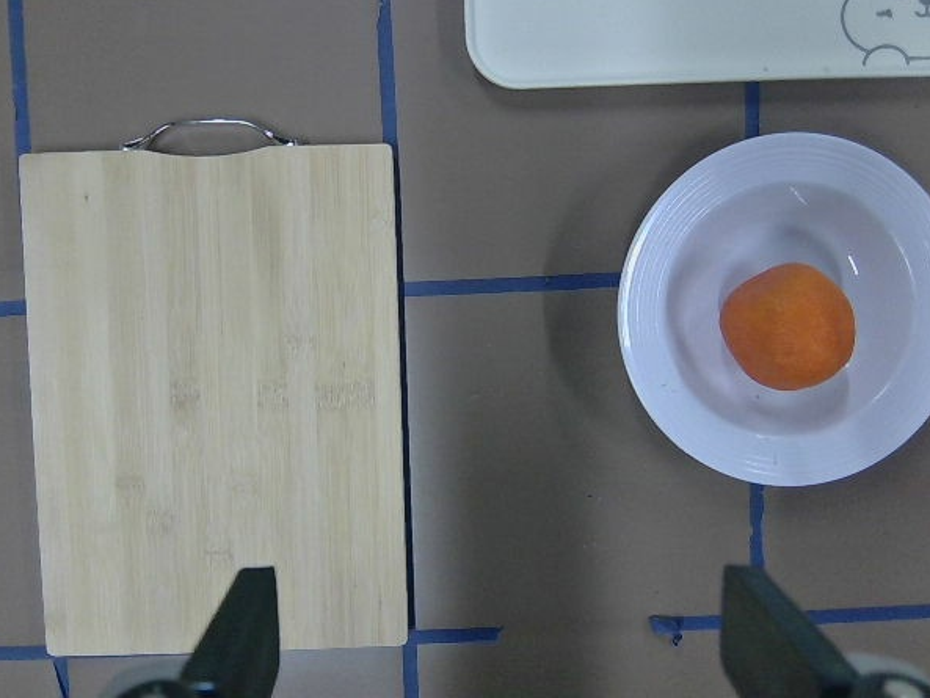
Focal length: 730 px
With depth held fixed, what translation aligns the gripper with the orange? (Unit: centimeters) Answer in a sentence. That's 19.1 cm to the right and 3.1 cm up.
How much reach is still needed along the approach axis to get level with the white round plate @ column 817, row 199? (Unit: centimeters) Tell me briefly. 31.5 cm or so.
Relative to my gripper, is the white round plate on the left or the right? Tell me briefly. Right, no doubt.
How far away along the pointing direction is the orange from the gripper fingertips? (Unit: centimeters) Tell me briefly. 26.6 cm in the pointing direction.
In the wrist camera's image, what's the vertical gap between the white round plate and the gripper's pointing direction? (Unit: centimeters) Tell me briefly. Approximately 10.4 cm up.
